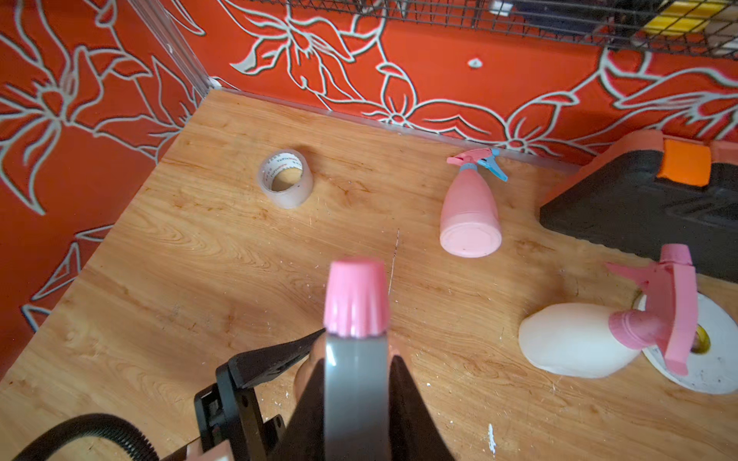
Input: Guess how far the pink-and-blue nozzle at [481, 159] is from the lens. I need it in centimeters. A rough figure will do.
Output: 46 cm.
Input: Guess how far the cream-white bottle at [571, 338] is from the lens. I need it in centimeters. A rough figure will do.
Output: 28 cm.
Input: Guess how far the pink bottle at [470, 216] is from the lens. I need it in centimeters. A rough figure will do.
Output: 35 cm.
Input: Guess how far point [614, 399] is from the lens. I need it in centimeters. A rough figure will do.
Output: 33 cm.
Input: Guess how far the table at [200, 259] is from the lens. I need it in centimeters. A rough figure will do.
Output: 47 cm.
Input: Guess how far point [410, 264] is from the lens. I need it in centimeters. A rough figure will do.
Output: 43 cm.
